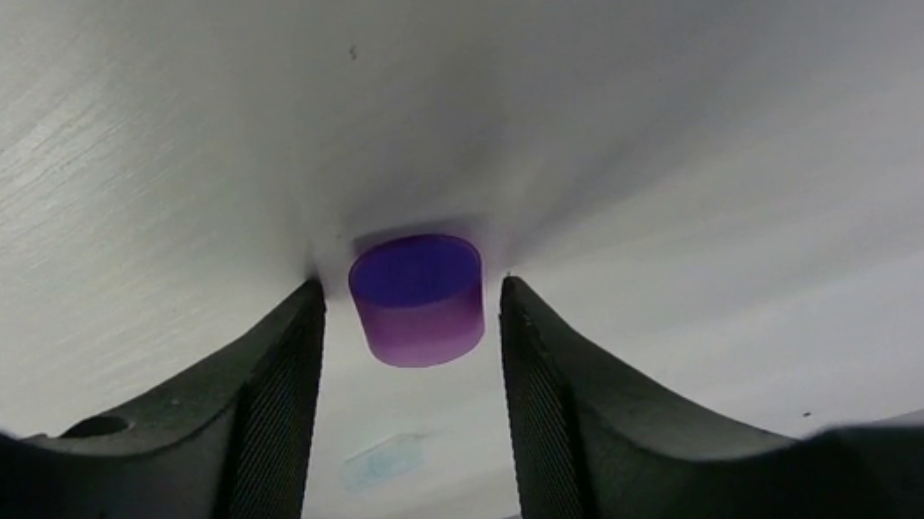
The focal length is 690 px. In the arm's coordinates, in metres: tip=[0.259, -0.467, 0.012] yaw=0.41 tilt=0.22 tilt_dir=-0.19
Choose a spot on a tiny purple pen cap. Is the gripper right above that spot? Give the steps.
Tiny purple pen cap: at (416, 284)
Spot straight below the gripper: (405, 284)
Error right in the image ≈ 0.001 m
Error up in the image ≈ 0.018 m
Image right, in the arm's axes = (cos(yaw), sin(yaw)) = (cos(0.41), sin(0.41)) = (0.917, 0.399)
Image up, in the arm's axes = (-sin(yaw), cos(yaw)) = (-0.399, 0.917)
Move = error right × image right + error up × image up = 0.001 × (0.917, 0.399) + 0.018 × (-0.399, 0.917) = (-0.006, 0.017) m
Target = tip + move = (0.259, -0.467) + (-0.006, 0.017) = (0.253, -0.450) m
Distance to move = √((-0.006)² + 0.017²) = 0.018 m
Lined up (within 0.02 m)? 0.018 < 0.02, so yes
